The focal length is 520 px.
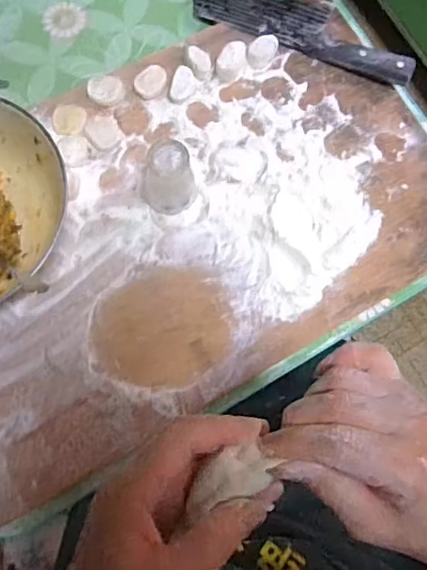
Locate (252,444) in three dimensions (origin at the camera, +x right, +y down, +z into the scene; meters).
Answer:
(0.021, 0.080, 0.282)

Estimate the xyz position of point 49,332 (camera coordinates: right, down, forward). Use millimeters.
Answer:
(-154, 41, 504)

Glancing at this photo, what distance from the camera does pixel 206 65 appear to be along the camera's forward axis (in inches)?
21.64

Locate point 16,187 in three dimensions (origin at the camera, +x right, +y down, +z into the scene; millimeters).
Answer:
(-199, -103, 524)

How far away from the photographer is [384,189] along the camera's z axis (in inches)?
21.31

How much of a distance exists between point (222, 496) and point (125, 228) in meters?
0.318

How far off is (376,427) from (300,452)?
38 mm

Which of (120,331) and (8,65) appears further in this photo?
(8,65)

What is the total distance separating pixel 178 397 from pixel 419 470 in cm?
28.2

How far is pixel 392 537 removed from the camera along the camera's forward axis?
0.265 metres

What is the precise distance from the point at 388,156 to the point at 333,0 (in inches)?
7.96

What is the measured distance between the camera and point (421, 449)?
0.818 ft

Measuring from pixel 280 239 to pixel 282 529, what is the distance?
0.254 metres

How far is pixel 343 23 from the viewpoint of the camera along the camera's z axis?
22.88 inches

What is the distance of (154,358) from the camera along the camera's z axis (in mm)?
502

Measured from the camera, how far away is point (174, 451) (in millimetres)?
266

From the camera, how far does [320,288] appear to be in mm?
519

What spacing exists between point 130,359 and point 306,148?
0.925 ft

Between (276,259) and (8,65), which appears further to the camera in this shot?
(8,65)

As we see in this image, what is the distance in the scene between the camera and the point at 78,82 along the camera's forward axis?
56.3 centimetres
